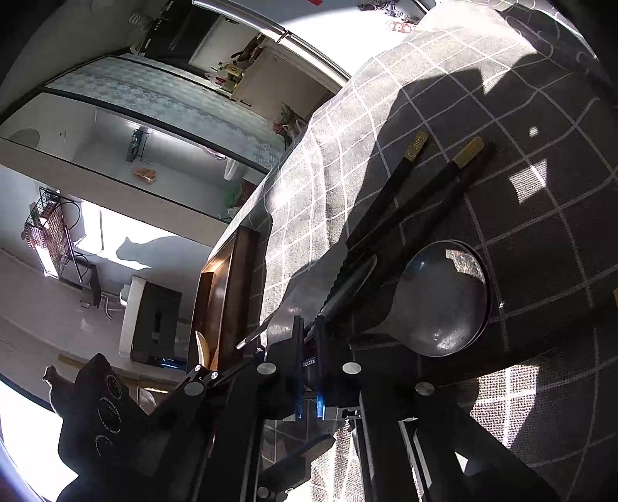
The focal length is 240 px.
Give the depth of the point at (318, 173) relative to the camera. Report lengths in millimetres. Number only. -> 221
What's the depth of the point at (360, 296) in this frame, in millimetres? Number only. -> 136
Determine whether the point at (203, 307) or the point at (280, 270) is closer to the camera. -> point at (280, 270)
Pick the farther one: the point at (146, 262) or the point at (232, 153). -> point at (232, 153)
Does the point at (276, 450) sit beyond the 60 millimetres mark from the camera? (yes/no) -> Yes.
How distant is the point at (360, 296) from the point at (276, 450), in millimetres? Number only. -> 144
